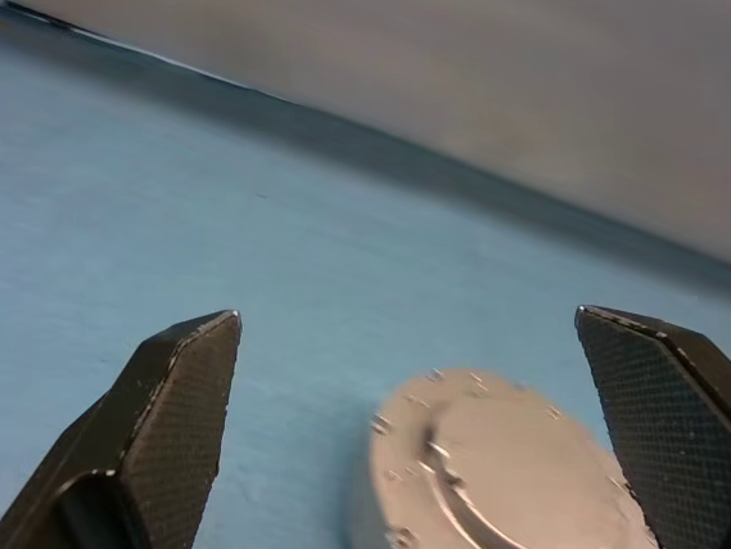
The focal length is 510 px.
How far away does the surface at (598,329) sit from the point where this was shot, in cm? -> The camera sees the surface at (598,329) at a depth of 9.6 cm.
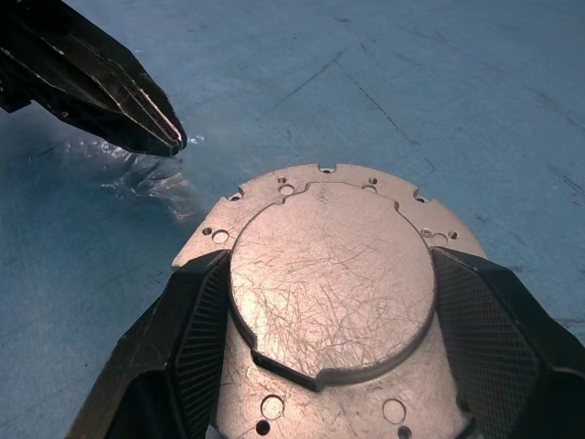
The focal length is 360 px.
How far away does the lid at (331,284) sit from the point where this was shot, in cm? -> The camera sees the lid at (331,284) at a depth of 9.3 cm.
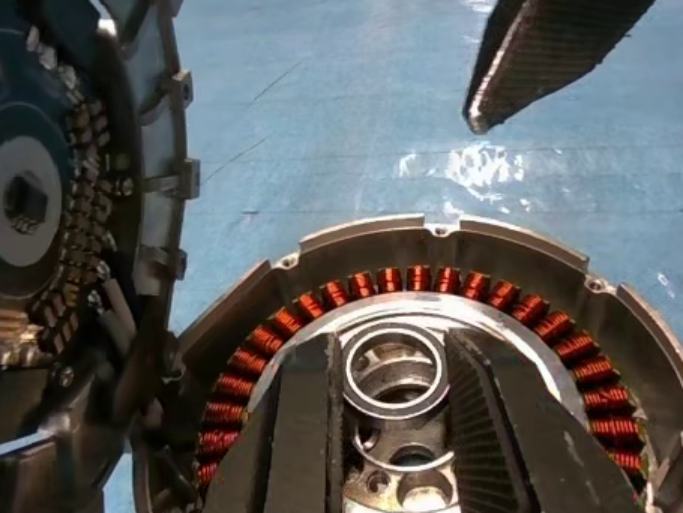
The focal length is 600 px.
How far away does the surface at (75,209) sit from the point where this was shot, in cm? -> The camera sees the surface at (75,209) at a depth of 8.3 cm.
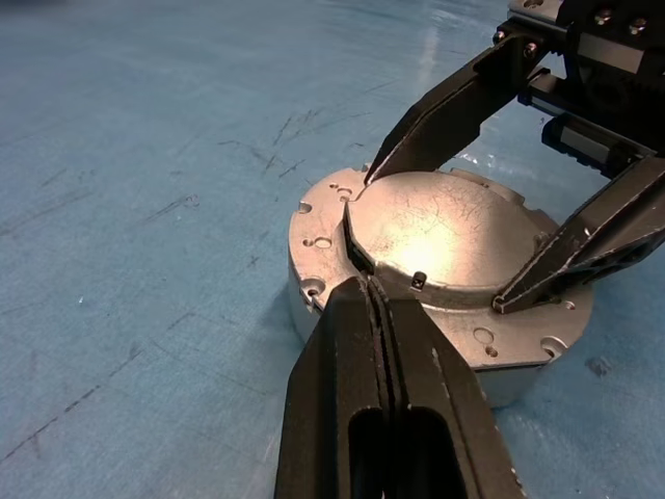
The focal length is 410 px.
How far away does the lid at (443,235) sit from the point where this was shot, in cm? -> The camera sees the lid at (443,235) at a depth of 12.6 cm.
